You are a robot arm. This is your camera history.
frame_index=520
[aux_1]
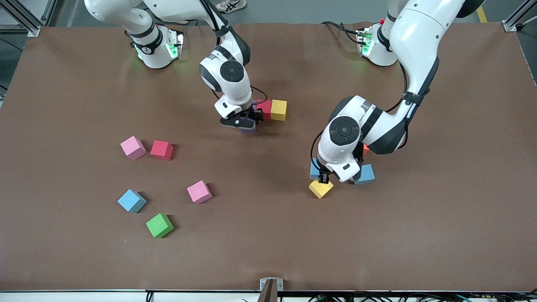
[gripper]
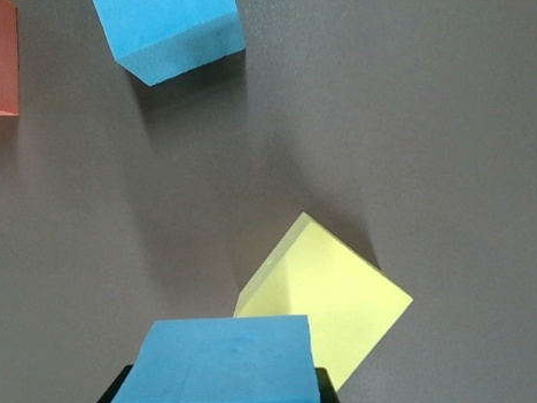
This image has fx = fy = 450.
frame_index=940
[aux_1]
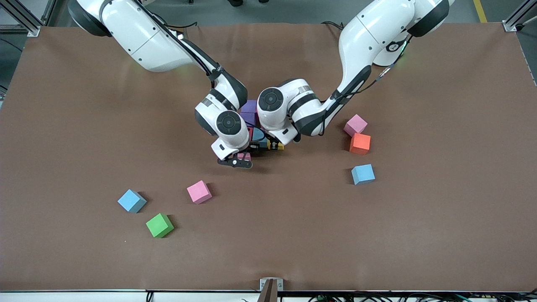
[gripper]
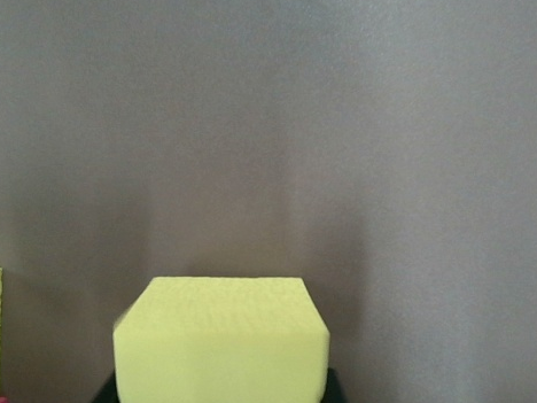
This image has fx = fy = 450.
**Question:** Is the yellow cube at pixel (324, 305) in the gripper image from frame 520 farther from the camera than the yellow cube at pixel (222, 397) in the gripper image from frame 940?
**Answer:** Yes

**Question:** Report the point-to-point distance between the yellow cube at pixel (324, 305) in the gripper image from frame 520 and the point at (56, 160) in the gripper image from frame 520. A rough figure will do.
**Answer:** 0.18 metres

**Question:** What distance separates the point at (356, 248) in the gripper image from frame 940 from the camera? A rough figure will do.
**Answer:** 0.18 metres

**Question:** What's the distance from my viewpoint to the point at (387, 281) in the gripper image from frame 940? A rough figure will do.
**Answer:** 0.18 metres

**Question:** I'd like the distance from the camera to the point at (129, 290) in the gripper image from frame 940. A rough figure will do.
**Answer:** 0.19 metres

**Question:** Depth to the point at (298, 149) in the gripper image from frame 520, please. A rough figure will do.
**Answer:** 0.26 metres

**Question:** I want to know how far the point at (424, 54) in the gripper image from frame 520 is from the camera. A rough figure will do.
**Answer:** 0.26 metres

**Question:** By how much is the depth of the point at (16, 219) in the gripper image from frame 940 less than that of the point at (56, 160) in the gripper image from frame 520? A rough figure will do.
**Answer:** 0.07 metres

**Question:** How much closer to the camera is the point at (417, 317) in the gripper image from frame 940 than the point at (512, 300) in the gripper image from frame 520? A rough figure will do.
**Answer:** 0.08 metres

